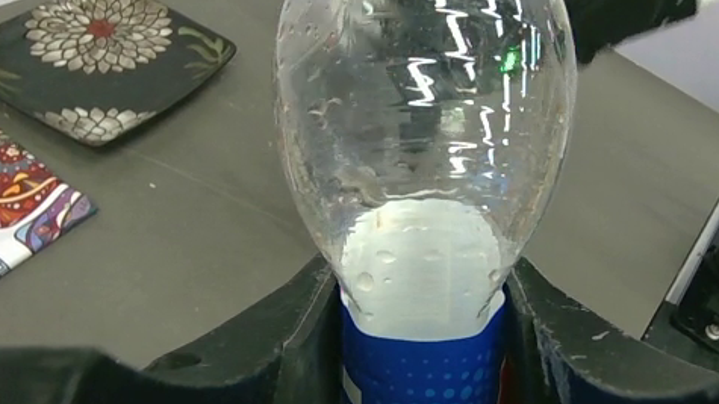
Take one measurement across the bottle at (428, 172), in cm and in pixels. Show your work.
Actual size ≈ 4.4 cm
Opposite edges: (286, 172), (557, 172)
Size in pixels = 557 - 286 = 271 px
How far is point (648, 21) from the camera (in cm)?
30.1
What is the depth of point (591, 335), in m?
0.085
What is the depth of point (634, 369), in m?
0.069
